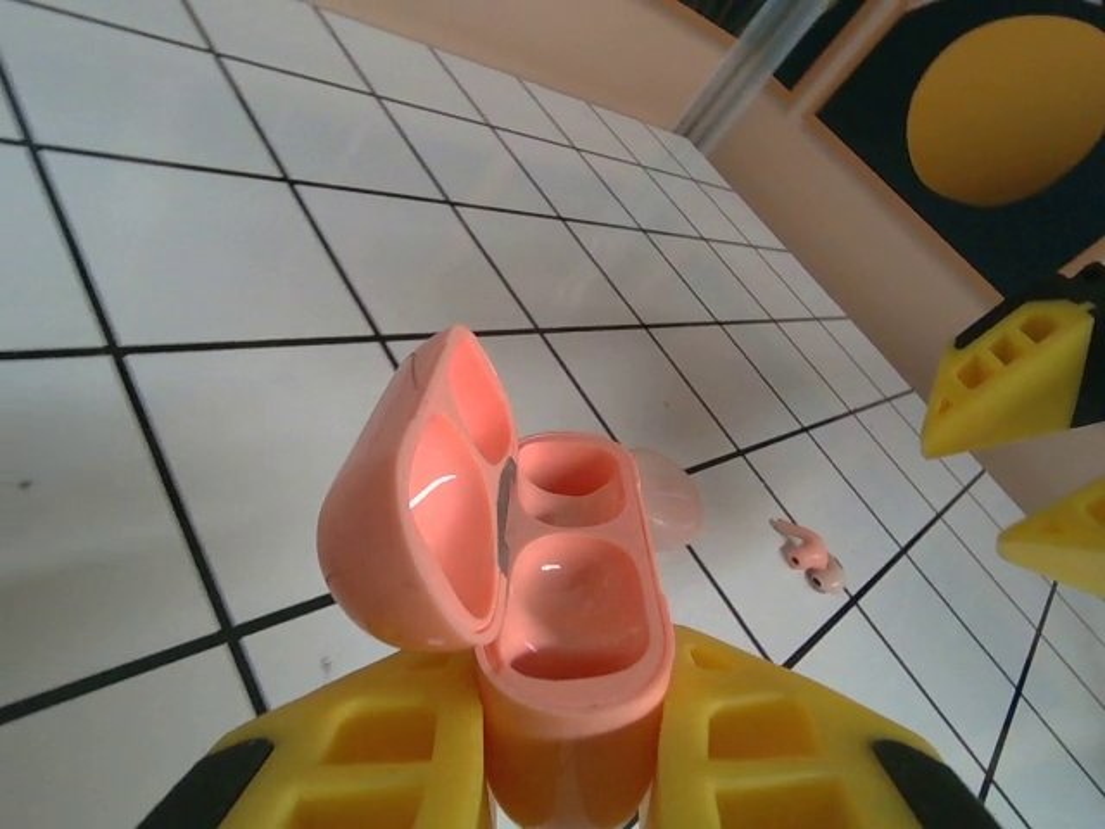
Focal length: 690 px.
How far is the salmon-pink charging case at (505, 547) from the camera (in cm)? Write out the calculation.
Physical size ≈ 4.1 cm
Endpoints: (359, 436), (668, 671)
Size in the image = √((668 − 359)² + (671 − 436)²) = 388 px
Distance = focal length × physical size / size in the image = 690 × 4.1 / 388 = 7.3 cm
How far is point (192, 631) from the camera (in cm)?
17.5
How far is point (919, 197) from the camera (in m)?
0.733
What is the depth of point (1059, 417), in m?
0.240
